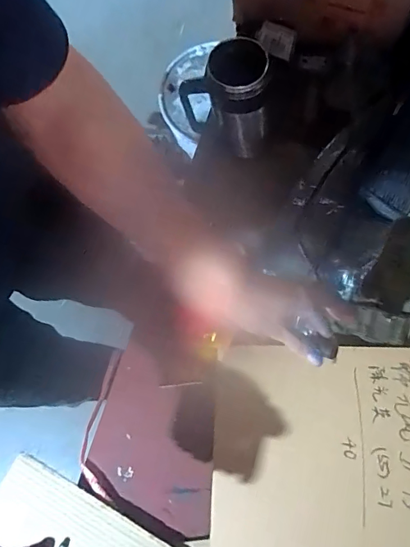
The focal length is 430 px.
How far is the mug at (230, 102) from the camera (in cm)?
57.7
